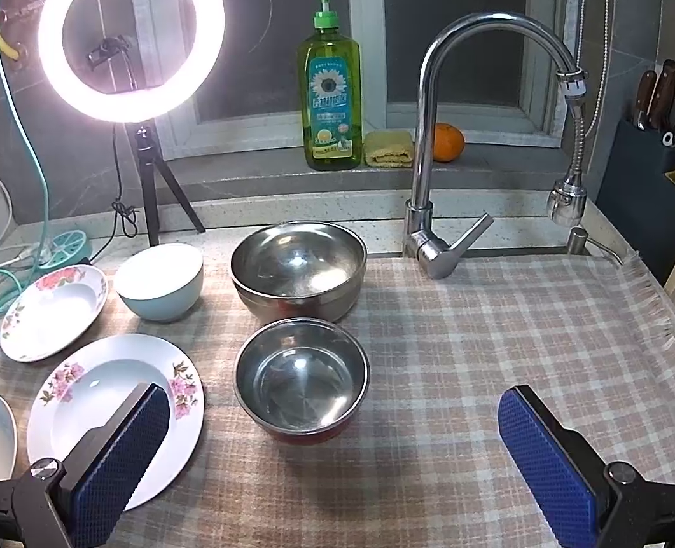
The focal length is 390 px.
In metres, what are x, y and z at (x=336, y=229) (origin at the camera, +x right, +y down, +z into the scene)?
(-0.001, -0.050, 0.444)

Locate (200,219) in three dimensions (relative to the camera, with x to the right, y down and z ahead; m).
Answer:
(-0.231, -0.093, 0.633)

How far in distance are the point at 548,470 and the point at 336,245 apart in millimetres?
378

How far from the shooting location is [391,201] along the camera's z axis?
62.2 cm

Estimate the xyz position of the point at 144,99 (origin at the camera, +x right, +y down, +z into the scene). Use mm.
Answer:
(-255, -231, 439)

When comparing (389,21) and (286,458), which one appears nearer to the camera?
(286,458)

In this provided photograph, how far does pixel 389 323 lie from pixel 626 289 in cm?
35.1

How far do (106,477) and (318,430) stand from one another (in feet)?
0.728

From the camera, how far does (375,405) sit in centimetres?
34.4

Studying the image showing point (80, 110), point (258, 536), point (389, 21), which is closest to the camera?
point (258, 536)

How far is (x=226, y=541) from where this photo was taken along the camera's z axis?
0.807 ft

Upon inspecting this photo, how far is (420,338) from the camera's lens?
15.78 inches

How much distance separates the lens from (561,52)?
31.0 centimetres

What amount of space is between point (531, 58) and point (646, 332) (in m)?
0.548

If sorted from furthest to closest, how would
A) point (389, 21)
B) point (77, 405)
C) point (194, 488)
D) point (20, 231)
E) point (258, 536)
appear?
point (20, 231) → point (389, 21) → point (77, 405) → point (194, 488) → point (258, 536)

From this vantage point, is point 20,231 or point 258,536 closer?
point 258,536

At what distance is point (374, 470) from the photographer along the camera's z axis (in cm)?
29.6

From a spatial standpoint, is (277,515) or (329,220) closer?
(277,515)

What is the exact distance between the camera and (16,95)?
464mm

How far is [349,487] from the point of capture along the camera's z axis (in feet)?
0.932

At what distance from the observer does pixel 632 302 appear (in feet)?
1.392

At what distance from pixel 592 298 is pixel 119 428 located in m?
0.514

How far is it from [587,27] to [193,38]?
0.630 meters
